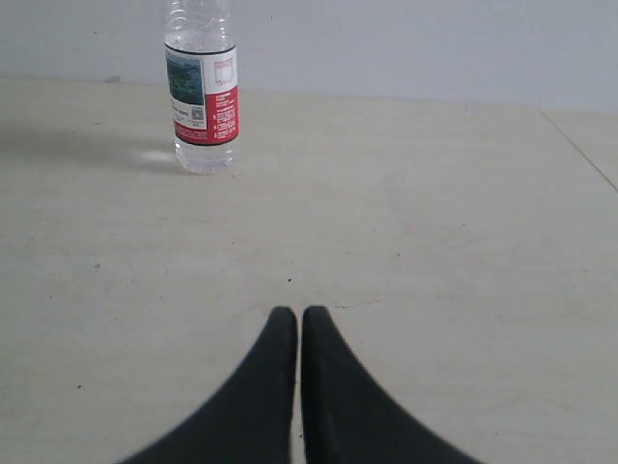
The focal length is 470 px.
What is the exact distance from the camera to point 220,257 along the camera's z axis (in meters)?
0.381

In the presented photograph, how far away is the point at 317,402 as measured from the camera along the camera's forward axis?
0.262 ft

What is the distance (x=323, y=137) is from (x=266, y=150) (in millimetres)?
76

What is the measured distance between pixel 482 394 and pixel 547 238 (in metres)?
0.194

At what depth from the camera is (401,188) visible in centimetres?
48.0

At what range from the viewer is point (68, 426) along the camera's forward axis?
26.6 cm

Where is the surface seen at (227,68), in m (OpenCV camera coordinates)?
(-0.072, -0.130, 0.427)

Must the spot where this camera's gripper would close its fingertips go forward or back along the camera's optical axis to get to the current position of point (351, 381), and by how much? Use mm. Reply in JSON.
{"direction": "back", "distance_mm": 38}

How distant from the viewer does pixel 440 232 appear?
1.397 feet

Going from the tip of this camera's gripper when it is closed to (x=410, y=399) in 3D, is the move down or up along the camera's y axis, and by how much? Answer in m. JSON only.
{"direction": "down", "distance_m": 0.080}

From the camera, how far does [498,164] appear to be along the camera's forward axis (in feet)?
1.752

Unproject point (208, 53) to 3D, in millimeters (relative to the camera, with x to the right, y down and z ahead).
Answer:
(-85, -136, 409)

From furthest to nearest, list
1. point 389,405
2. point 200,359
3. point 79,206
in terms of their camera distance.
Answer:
point 79,206 → point 200,359 → point 389,405

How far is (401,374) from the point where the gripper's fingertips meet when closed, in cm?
20.4

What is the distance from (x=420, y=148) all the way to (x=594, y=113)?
0.301 metres

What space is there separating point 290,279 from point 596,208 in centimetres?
32.2

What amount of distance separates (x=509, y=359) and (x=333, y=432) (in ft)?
0.958

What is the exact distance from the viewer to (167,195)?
0.445 m

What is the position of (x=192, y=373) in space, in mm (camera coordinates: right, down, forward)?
(-71, 99, 295)

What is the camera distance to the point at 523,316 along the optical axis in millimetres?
351

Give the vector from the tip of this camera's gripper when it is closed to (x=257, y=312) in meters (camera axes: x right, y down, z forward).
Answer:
(-0.035, 0.038, 0.215)

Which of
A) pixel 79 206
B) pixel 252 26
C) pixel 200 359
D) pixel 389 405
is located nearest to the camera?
pixel 389 405

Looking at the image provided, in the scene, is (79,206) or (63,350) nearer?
(63,350)

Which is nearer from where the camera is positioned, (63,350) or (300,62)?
(63,350)

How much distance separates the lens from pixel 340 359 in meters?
0.090

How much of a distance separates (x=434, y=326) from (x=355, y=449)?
29.1cm

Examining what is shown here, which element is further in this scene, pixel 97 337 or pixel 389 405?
pixel 97 337
